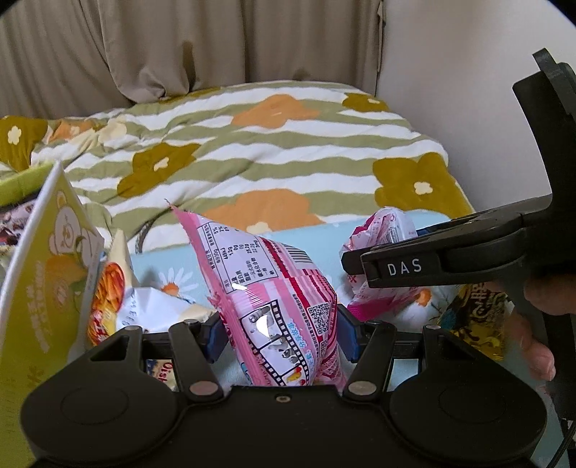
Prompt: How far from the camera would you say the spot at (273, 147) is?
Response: 69.0 cm from the camera.

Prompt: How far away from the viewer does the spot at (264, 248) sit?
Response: Roughly 13.3 cm.

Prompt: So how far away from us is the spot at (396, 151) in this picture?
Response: The spot at (396, 151) sits about 68.3 cm away.

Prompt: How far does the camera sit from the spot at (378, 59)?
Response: Depth: 100.8 cm.

